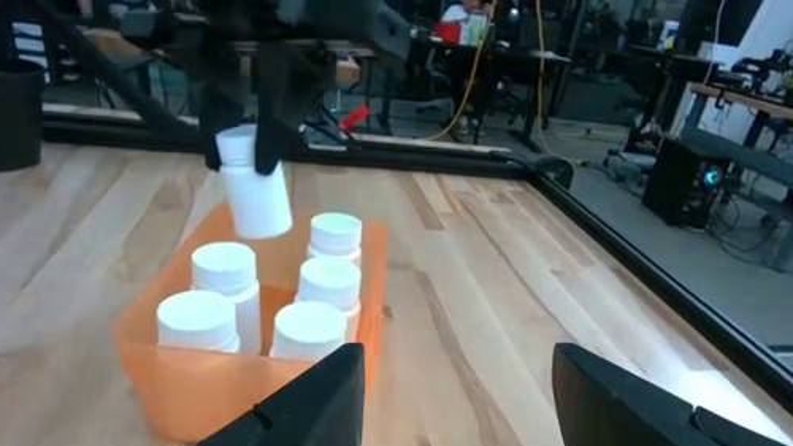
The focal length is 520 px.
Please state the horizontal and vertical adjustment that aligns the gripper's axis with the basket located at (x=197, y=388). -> That's 114 mm to the left and 71 mm down.
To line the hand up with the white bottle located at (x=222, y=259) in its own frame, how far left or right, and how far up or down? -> Aligning the claw with the white bottle located at (x=222, y=259) in gripper coordinates takes 123 mm to the left and 32 mm down.
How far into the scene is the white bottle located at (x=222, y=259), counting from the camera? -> Estimated at 290 mm.
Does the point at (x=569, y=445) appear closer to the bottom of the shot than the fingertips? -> Yes.
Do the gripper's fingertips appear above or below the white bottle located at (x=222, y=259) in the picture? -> The gripper's fingertips appear below the white bottle located at (x=222, y=259) in the picture.
